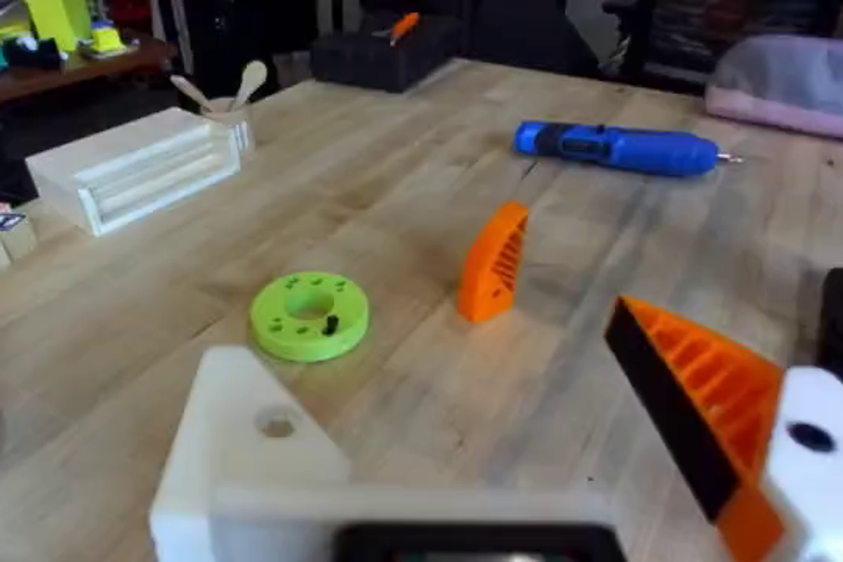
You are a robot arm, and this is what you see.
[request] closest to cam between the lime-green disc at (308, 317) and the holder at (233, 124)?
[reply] lime-green disc
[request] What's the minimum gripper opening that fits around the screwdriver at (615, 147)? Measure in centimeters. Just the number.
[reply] 4.3
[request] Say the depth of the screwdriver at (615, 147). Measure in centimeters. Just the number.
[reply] 61.6
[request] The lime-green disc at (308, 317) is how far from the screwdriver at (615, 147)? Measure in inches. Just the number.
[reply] 15.9
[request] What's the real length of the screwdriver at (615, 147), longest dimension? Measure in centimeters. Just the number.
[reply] 24.1
